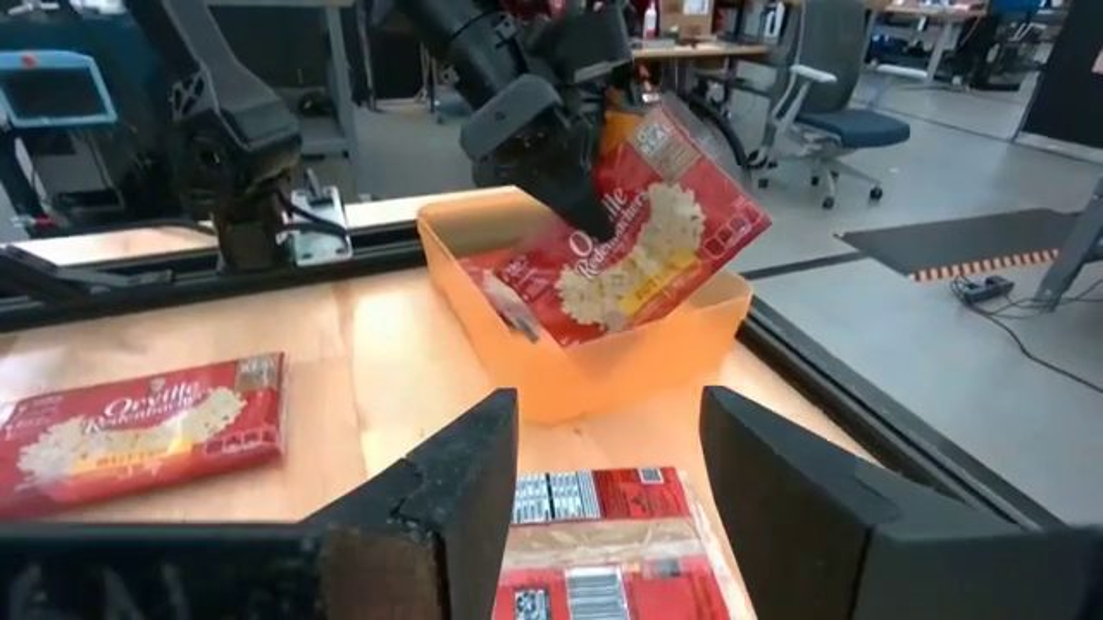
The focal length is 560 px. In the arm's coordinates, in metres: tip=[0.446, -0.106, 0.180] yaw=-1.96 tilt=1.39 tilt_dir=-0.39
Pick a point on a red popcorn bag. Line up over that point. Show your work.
Red popcorn bag: at (664, 243)
Where the gripper would land: below the image
Error right in the image ≈ 0.059 m
Error up in the image ≈ 0.235 m
Image right, in the arm's axes = (cos(yaw), sin(yaw)) = (cos(-1.96), sin(-1.96)) = (-0.379, -0.925)
Image up, in the arm's axes = (-sin(yaw), cos(yaw)) = (0.925, -0.379)
Move = error right * image right + error up * image up = 0.059 * (-0.379, -0.925) + 0.235 * (0.925, -0.379) = (0.195, -0.144) m
Target = tip + move = (0.446, -0.106) + (0.195, -0.144) = (0.641, -0.250) m
Distance to move = sqrt(0.195^2 + (-0.144)^2) = 0.242 m
Lined up to begin with (within 0.02 m)? 0.242 >= 0.02, so no
